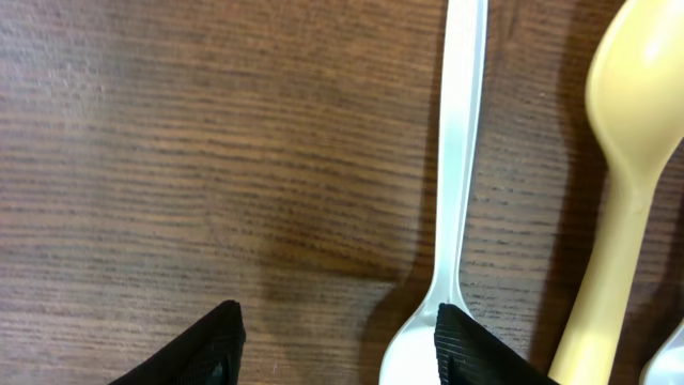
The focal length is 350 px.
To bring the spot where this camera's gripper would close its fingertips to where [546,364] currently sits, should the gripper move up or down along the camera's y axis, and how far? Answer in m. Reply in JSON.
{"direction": "down", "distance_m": 0.026}

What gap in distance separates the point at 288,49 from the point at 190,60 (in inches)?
1.02

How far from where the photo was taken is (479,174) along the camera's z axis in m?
0.10

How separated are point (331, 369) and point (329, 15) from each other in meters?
0.11

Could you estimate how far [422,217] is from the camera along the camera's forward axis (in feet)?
0.35

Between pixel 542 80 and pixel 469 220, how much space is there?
46 mm

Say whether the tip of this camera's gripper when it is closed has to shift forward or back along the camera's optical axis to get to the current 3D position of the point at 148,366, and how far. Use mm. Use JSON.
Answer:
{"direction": "back", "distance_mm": 35}

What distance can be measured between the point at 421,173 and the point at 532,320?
0.07 m

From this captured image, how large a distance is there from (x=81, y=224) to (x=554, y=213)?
14.2cm

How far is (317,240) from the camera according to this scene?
0.343 feet

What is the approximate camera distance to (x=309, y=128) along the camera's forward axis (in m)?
0.10

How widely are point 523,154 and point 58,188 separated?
0.14m

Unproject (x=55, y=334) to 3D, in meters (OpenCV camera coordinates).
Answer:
(-0.085, 0.043, 0.103)

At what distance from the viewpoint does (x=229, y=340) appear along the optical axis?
8.4cm

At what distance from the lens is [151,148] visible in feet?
0.31

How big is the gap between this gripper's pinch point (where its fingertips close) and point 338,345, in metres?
0.02

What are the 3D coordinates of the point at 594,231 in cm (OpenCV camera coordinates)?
(8.4, 1.3, 11.2)

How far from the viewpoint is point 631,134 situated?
94 millimetres

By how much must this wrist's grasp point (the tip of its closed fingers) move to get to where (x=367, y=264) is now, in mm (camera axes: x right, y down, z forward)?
(9, -12, 13)

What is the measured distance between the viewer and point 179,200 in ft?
0.32

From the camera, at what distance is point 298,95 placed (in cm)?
9.6

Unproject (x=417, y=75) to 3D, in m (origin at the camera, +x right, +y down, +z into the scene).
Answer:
(0.022, -0.033, 0.097)
